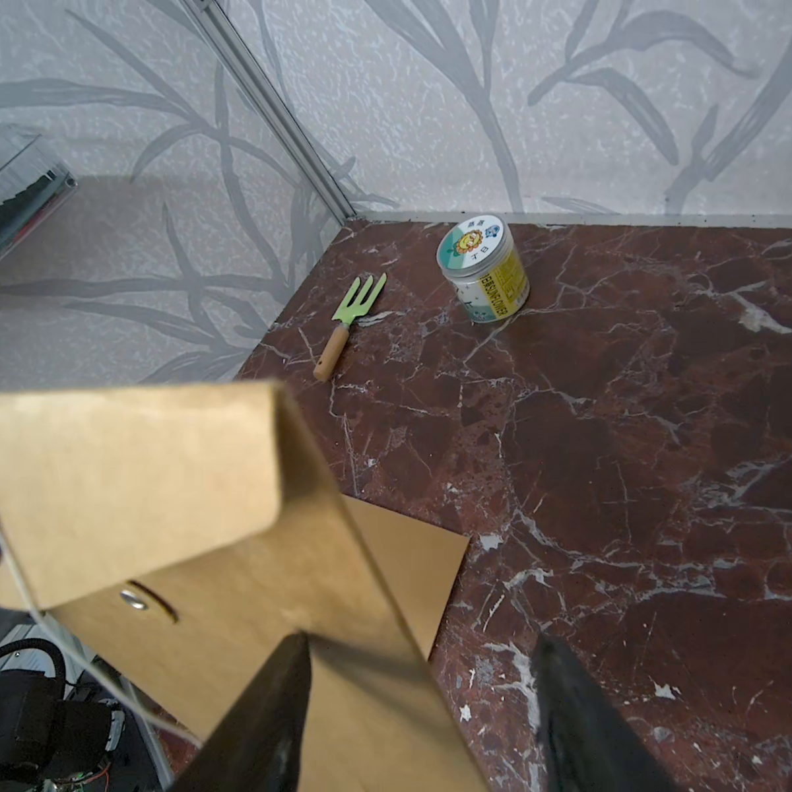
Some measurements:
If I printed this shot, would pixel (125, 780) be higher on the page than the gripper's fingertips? no
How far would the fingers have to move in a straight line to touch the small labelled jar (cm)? ~42.7 cm
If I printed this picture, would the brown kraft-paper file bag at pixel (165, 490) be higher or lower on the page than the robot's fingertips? higher
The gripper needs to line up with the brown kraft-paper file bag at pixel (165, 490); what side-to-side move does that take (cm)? left: 3.3 cm
